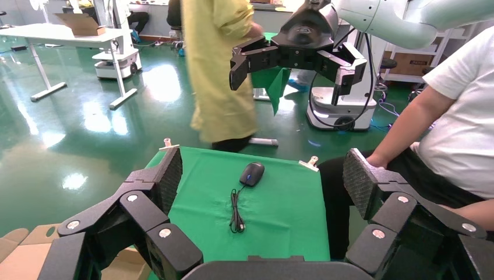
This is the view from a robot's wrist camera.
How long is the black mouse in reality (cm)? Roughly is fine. 9 centimetres, roughly.
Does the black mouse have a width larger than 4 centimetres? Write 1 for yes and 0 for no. 1
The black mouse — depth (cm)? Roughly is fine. I'd say 79 centimetres.
